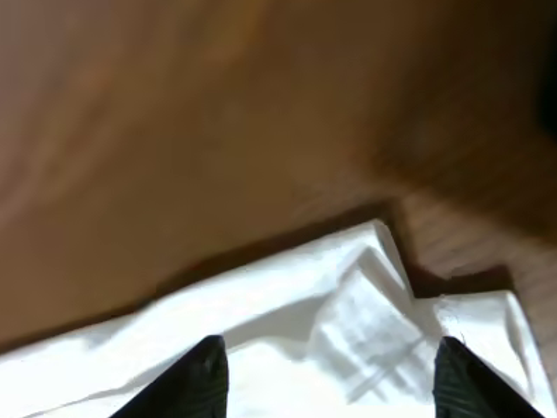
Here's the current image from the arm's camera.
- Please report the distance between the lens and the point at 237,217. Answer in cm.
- 17.1 centimeters.
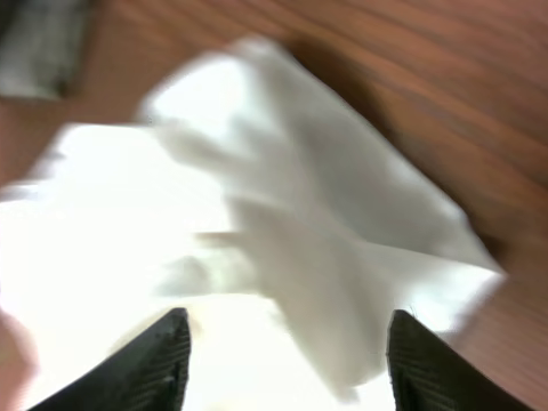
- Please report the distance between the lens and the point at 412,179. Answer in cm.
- 17.8 centimeters.
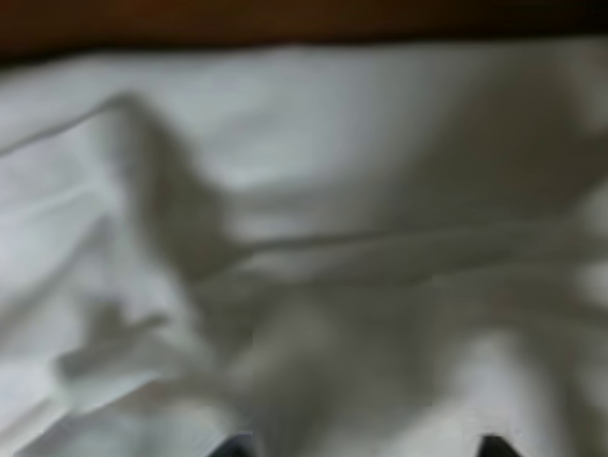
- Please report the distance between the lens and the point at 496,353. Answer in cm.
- 16.4 centimeters.
